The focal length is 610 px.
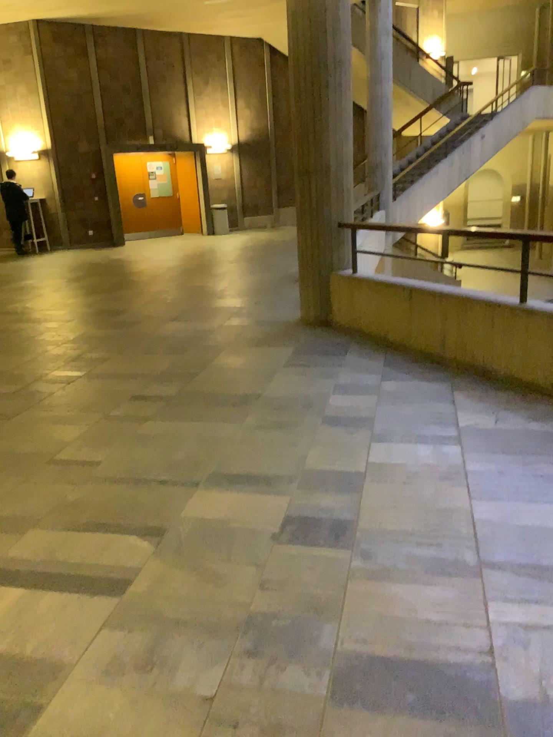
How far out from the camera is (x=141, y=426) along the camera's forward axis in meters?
3.60

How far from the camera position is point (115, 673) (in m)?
1.78

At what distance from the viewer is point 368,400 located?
381 cm

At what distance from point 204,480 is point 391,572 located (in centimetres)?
109

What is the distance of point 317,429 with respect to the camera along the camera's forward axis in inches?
135

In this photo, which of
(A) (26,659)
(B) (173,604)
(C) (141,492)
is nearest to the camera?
(A) (26,659)

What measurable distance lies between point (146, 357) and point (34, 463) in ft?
5.91

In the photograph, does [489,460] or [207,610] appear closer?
[207,610]

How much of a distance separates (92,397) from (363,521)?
2.30 meters

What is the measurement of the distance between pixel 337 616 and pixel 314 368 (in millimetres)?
2640

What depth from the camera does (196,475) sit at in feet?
9.80

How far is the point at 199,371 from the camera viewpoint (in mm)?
4508

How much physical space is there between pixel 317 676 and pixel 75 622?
0.83 m

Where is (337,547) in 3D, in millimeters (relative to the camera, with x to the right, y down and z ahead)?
(235, 712, 2336)

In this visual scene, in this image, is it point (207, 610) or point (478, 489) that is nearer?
point (207, 610)

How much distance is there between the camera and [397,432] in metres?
3.32

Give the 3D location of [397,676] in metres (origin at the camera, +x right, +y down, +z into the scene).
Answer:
(0.34, 0.88, 1.70)

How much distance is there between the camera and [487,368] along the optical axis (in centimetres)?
409

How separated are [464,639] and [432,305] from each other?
3001mm

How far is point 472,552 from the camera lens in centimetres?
223

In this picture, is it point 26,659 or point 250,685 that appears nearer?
point 250,685

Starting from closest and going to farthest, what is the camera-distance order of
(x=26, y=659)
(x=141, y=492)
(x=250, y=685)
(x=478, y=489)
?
(x=250, y=685) → (x=26, y=659) → (x=478, y=489) → (x=141, y=492)

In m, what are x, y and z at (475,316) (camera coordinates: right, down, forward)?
(1.34, -0.29, 4.12)
